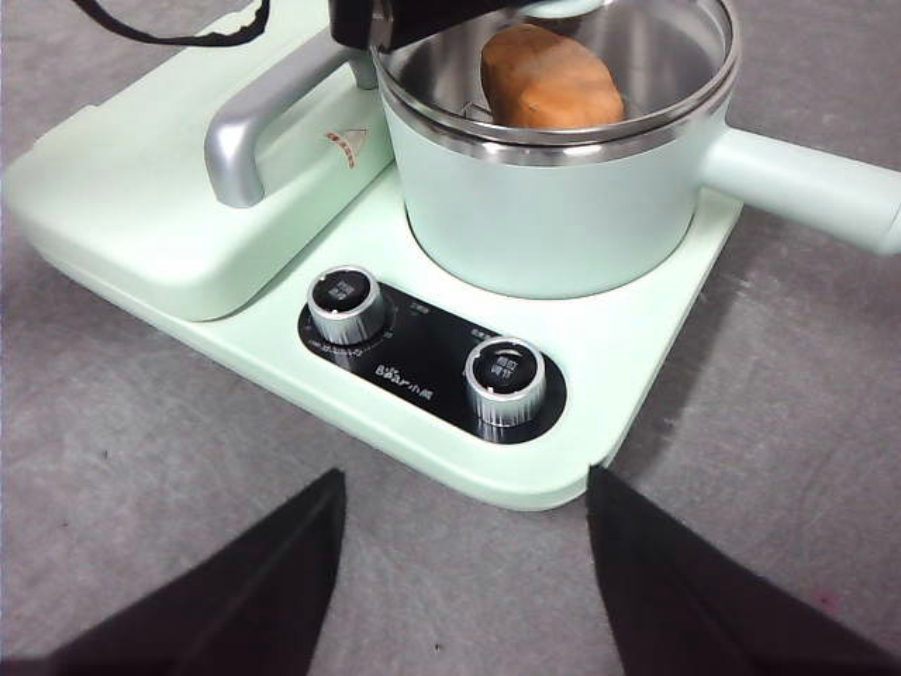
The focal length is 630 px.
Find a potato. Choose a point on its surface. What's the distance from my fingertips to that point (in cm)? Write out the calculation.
Where the fingertips would meet: at (466, 488), depth ~ 12.3 cm
Potato: at (552, 79), depth ~ 27.3 cm
Ahead = object depth - fingertip depth = 27.3 - 12.3 = 15.0 cm
Right of the fingertips ~ 3.8 cm
Down from the fingertips ~ -13.9 cm
Straight-line distance = sqrt(ahead**2 + right**2 + down**2) = sqrt(15.0**2 + 3.8**2 + (-13.9)**2) = 20.8 cm
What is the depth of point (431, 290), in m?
0.315
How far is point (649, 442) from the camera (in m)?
0.316
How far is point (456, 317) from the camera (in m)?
0.302
